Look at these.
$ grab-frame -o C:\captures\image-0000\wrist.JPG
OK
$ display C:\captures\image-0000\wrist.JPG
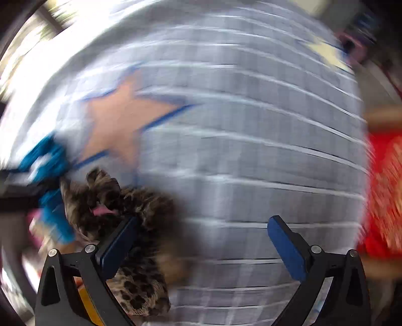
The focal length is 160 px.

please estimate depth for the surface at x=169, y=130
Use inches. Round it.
5 in
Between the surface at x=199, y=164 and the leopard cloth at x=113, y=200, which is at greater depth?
the surface at x=199, y=164
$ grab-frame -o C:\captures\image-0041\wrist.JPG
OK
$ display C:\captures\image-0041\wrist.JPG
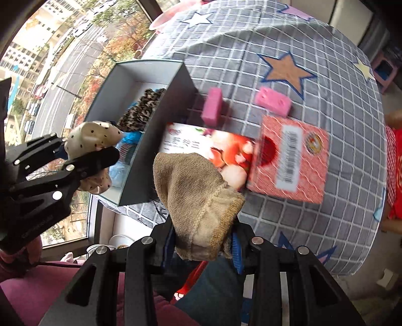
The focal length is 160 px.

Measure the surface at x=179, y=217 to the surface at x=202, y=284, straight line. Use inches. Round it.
11 in
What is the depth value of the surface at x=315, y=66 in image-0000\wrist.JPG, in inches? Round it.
5 in
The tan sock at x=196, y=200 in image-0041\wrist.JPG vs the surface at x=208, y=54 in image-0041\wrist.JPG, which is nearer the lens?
the tan sock at x=196, y=200 in image-0041\wrist.JPG
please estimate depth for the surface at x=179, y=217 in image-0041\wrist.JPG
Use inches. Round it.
4 in
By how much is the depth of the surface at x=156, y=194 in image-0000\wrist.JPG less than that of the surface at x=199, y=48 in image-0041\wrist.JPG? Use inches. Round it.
7 in
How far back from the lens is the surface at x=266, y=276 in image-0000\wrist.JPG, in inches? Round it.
5 in
